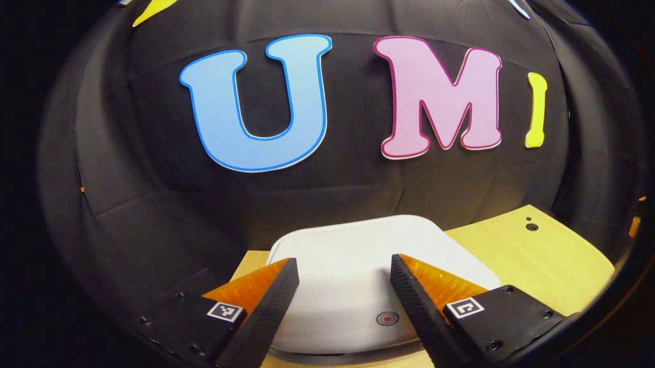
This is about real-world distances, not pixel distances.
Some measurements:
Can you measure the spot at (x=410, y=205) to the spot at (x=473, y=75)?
about 0.424m

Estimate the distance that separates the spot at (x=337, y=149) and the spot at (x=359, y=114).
about 0.095m

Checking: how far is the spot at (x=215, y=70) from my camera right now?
about 0.310m

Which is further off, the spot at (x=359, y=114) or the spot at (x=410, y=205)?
the spot at (x=410, y=205)

